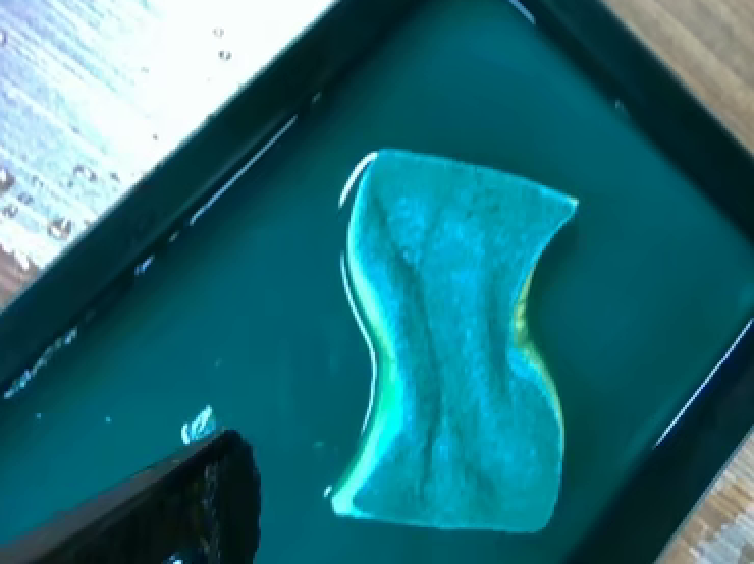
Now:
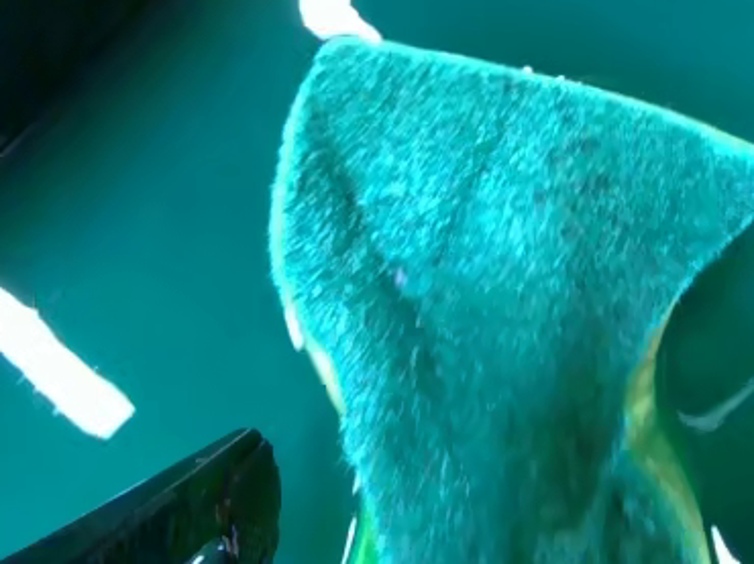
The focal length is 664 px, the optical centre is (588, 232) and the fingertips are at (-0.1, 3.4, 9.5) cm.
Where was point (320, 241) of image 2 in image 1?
[373, 235]
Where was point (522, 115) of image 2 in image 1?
[461, 180]
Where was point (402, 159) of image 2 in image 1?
[409, 201]
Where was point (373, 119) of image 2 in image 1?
[397, 184]
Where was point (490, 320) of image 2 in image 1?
[447, 270]
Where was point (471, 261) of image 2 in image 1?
[439, 244]
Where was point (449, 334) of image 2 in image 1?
[428, 279]
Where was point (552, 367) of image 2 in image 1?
[476, 289]
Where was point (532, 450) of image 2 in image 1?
[468, 325]
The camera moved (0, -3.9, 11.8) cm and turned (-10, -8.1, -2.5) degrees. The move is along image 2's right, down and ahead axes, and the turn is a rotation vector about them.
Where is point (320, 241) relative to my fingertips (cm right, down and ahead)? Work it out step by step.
Match in image 1: (373, 235)
Lens distortion: small
Corrected for the turn = (373, 235) rotated by (10, 8.1, 2.5) degrees = (473, 113)
Shift in x = 473 - 320 = 153 px
Pixels from centre = 473 - 588 = -115 px
Depth = (focal length · move right - pixels from centre · move ahead) / shift = (664 · 0 - (-115) · 11.8) / 153 = (0 - (-1357)) / 153 = 1357 / 153 = 8.9 cm
Right of the camera = (x - centre x) · depth / focal length = (320 - 588) · 8.9 / 664 = -3.6 cm
Down from the camera = (y - centre y) · depth / focal length = (241 - 232) · 8.9 / 664 = 0.1 cm
Offset = (right, down, depth) - fingertips = (-3.6, 0.1, 8.9) - (-0.1, 3.4, 9.5) = (-3.5, -3.3, -0.6) cm
Between the fingers? no
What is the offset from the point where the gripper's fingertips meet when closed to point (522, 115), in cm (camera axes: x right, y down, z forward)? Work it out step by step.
Match in image 1: (461, 180)
Lens distortion: too large to triangulate
Depth by eye ≈ 8.7 cm
Right of the camera = (x - centre x) · depth / focal length = (522 - 588) · 8.7 / 664 = -0.9 cm
Down from the camera = (y - centre y) · depth / focal length = (115 - 232) · 8.7 / 664 = -1.5 cm
Offset = (right, down, depth) - fingertips = (-0.9, -1.5, 8.7) - (-0.1, 3.4, 9.5) = (-0.8, -4.9, -0.8) cm
Between the fingers? no
